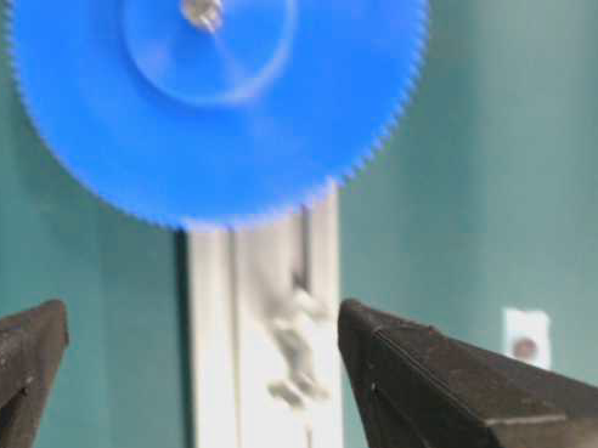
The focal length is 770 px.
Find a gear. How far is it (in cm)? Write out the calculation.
Location: (223, 126)
Edges: (29, 114), (398, 114)
Apparent size = 398 - 29 = 369 px
True size ≈ 14.1 cm
Depth = focal length · true size / apparent size = 770 · 14.1 / 369 = 29.4 cm
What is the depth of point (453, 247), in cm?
33.0
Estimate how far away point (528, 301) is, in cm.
32.9
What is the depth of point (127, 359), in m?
0.353
